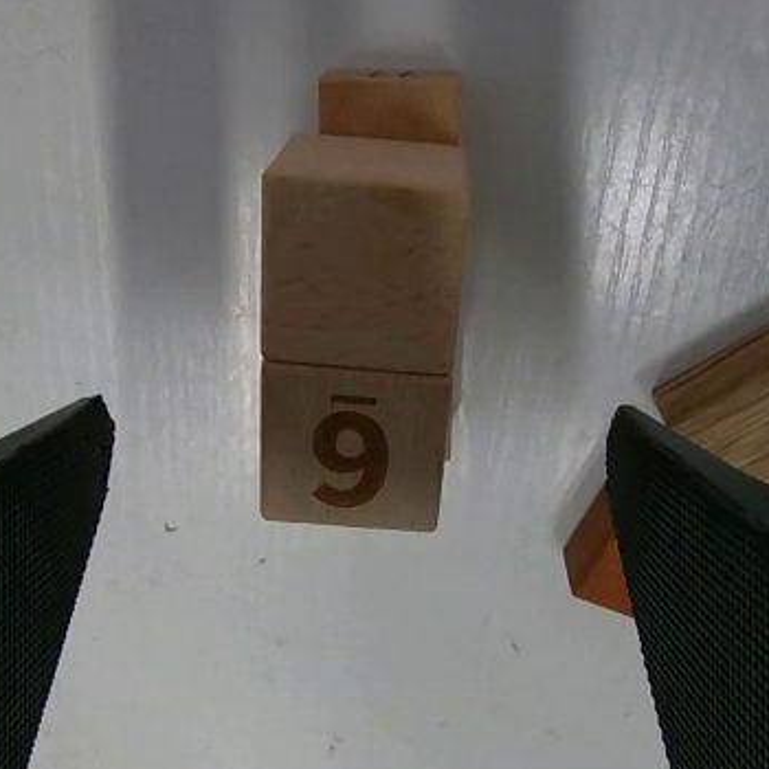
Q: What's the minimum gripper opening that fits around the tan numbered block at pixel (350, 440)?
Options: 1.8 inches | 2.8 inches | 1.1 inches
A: 1.1 inches
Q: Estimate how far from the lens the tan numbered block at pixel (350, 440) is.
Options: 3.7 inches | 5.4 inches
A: 5.4 inches
